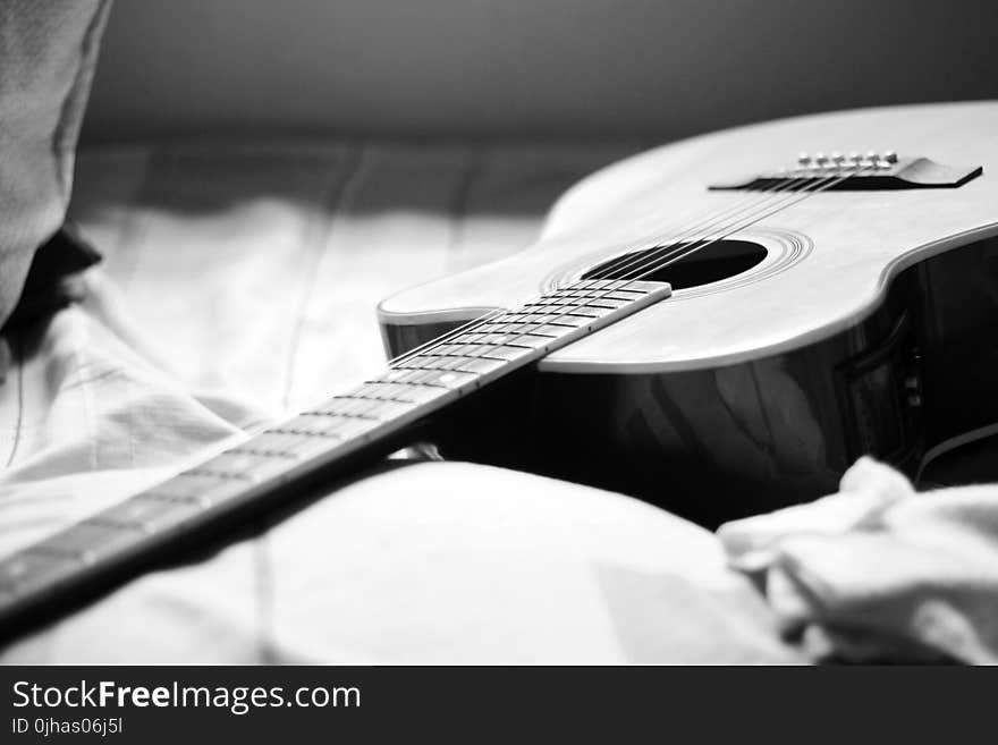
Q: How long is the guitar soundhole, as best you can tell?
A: 9.6 centimetres end to end.
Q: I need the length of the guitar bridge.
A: I'd guess 15.6 centimetres.
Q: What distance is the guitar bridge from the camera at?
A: 102.2 centimetres, roughly.
